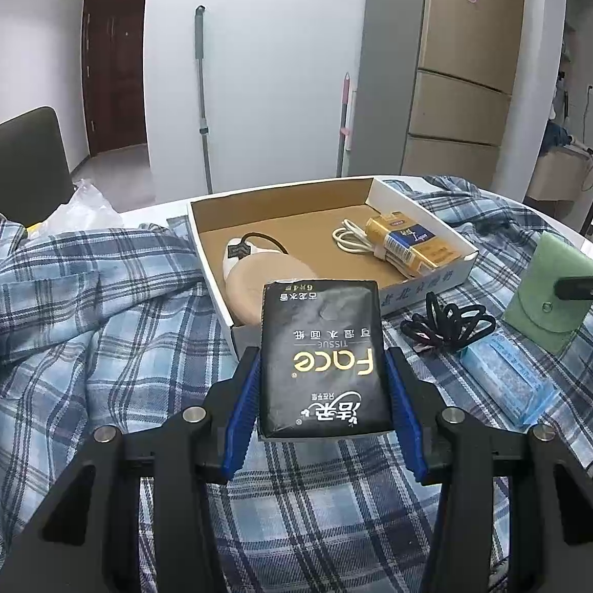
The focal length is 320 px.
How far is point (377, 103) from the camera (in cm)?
114.7
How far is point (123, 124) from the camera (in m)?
2.859
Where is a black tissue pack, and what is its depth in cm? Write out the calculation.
Pixel: (322, 339)
Endpoints: (261, 361), (384, 356)
Span in pixels = √((384 - 261)² + (361 - 356)²) = 123 px
True span ≈ 4.4 cm
Distance from the camera = focal length · true span / span in pixels = 320 · 4.4 / 123 = 11.4 cm
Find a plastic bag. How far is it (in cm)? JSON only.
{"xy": [89, 210], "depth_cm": 26.9}
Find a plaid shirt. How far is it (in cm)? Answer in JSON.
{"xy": [78, 333], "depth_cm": 18.1}
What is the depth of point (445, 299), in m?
0.280
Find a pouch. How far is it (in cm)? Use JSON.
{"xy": [547, 319], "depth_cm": 22.3}
